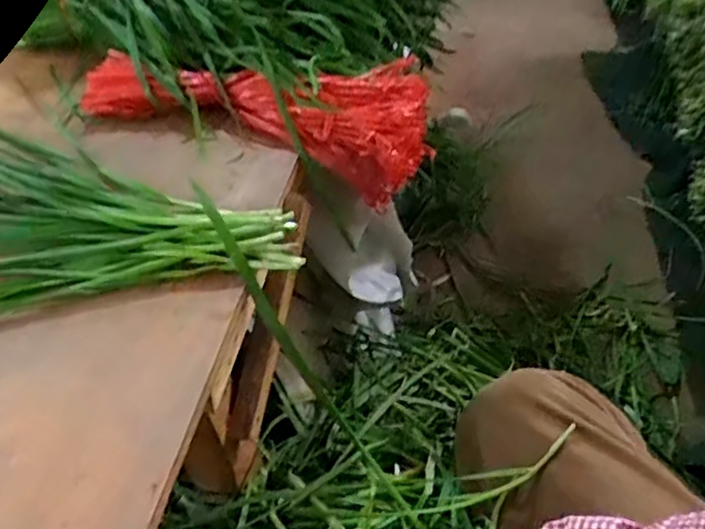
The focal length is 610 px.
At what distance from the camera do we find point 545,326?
2.981 ft

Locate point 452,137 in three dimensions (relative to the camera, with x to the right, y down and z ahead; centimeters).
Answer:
(17.0, -21.6, 103.4)

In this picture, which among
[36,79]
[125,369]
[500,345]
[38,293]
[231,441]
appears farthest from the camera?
[500,345]

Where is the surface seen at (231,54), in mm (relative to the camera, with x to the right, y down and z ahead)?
(-112, -195, 564)

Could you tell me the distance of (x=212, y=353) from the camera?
401 mm

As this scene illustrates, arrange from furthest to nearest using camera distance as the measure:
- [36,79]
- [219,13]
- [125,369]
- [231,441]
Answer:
[36,79] → [219,13] → [231,441] → [125,369]

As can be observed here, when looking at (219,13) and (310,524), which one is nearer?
(310,524)

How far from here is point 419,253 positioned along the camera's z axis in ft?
3.212

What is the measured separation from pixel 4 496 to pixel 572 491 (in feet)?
1.227

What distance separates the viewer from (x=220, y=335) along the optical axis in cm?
40.9

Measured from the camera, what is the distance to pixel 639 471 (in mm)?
430

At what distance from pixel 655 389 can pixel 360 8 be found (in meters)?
0.629

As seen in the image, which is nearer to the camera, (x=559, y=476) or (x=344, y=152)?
(x=559, y=476)

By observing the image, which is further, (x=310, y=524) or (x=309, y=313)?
(x=309, y=313)

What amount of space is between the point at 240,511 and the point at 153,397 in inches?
6.98

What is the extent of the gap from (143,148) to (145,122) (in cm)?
2.9

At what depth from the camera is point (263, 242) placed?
17.34 inches

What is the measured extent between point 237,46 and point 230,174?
12.9cm

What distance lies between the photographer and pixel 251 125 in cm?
55.4

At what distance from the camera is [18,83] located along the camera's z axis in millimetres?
658

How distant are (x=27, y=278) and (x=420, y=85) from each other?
0.350 m

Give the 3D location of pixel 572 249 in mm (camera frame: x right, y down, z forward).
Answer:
(384, -27, 1064)

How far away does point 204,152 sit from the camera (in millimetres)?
550
